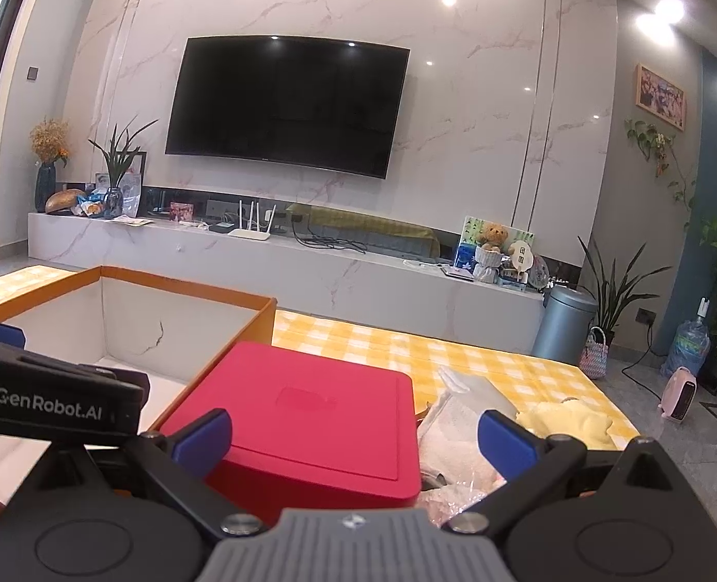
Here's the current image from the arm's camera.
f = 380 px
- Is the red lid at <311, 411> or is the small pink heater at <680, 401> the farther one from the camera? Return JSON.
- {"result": "small pink heater"}
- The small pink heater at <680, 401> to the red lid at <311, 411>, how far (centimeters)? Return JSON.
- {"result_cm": 192.9}
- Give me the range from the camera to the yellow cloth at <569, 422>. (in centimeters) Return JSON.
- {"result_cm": 26.9}
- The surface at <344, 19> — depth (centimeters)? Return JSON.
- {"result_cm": 174.1}
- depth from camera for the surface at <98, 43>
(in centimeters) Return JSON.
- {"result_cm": 183.8}
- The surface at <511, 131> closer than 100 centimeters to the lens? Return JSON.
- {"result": false}
